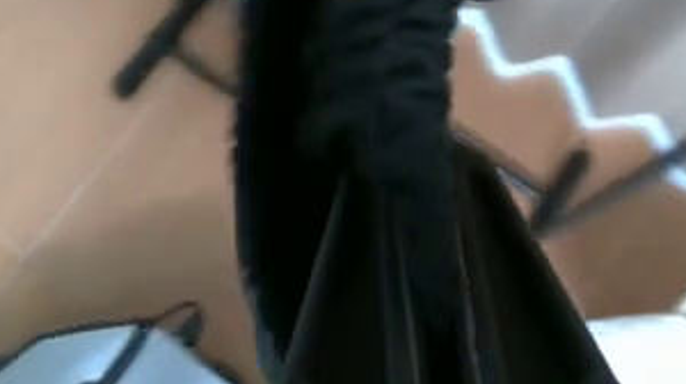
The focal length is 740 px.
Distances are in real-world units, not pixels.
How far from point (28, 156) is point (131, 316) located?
13.71 inches

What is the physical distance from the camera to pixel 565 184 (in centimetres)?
135.7

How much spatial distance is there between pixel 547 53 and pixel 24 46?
0.974m

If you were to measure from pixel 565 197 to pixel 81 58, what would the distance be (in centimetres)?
93.4

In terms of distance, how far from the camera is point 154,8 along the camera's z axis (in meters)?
1.440

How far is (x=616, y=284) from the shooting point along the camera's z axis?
4.444ft

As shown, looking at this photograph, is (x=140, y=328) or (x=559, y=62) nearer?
(x=140, y=328)

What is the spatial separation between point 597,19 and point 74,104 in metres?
0.943

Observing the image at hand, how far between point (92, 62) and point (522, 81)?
2.673 feet

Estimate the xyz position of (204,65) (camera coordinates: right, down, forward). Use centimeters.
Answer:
(-25.4, -23.7, 140.6)

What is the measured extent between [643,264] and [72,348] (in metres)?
0.991

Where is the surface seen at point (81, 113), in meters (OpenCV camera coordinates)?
(-0.476, -0.145, 1.385)

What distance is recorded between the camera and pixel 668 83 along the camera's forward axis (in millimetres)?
1202

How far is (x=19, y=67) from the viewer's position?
1.398 m

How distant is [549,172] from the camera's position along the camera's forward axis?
54.88 inches

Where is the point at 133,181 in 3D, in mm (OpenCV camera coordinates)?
(-373, -18, 1360)

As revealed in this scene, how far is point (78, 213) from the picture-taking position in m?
1.342

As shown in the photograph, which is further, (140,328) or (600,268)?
(600,268)

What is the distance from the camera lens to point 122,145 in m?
1.375

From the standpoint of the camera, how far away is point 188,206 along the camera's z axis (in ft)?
4.445
